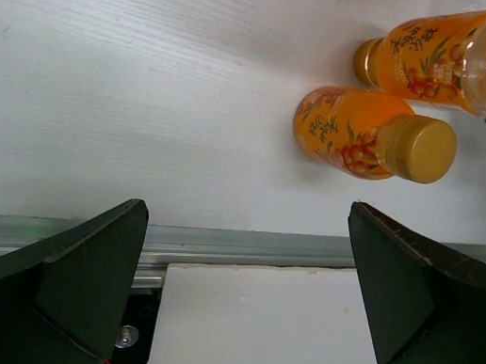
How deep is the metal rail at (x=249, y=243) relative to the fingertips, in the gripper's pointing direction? 0.070 m
